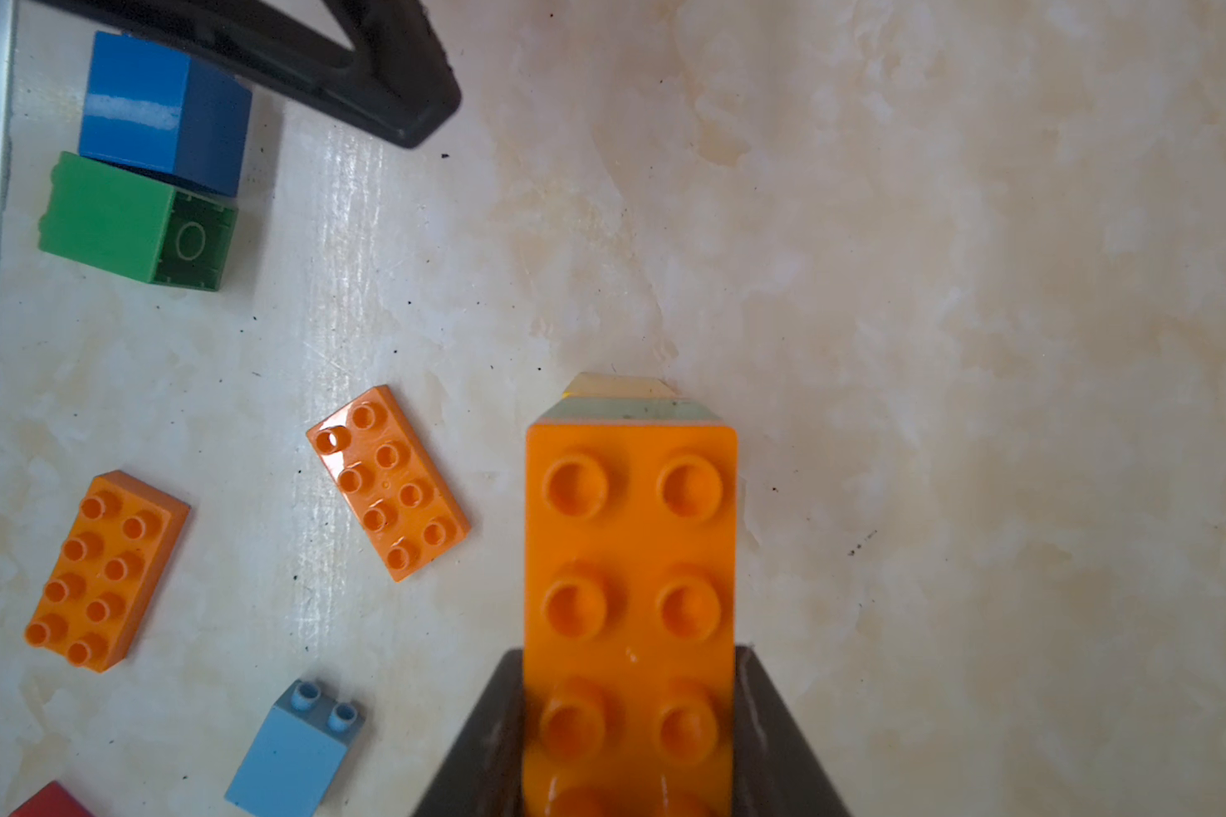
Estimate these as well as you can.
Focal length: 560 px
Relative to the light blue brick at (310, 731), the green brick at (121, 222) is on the left in the image.
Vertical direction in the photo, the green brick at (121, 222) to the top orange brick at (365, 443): down.
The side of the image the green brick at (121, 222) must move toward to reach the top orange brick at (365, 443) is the right.
